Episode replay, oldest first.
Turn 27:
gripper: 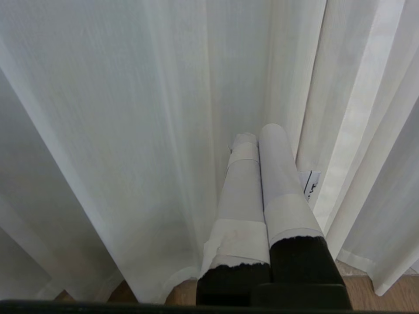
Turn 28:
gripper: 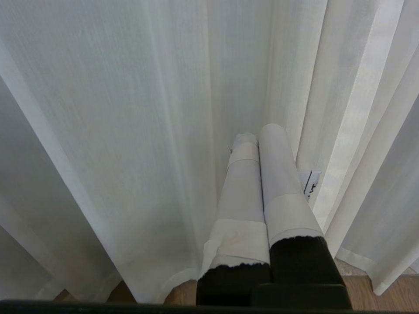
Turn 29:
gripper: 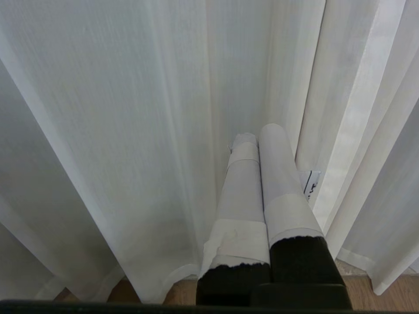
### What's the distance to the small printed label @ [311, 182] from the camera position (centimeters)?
45.2

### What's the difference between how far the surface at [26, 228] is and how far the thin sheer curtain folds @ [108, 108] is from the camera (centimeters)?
17.6

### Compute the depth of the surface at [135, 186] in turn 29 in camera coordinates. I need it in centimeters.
59.8

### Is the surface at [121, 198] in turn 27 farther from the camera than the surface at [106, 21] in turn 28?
Yes.

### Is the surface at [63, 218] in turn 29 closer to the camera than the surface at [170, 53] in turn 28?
No.

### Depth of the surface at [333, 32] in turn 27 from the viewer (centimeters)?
29.7

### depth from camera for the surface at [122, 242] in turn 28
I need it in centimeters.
66.0

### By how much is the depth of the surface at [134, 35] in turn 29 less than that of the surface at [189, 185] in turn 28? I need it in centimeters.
19.3

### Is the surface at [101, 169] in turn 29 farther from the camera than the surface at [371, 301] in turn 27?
No.

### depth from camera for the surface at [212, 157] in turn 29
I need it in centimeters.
53.3

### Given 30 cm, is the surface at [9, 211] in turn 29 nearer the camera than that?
No.

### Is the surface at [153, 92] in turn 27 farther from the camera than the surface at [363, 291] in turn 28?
No.

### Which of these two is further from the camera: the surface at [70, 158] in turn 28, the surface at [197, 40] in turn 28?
surface at [70, 158] in turn 28

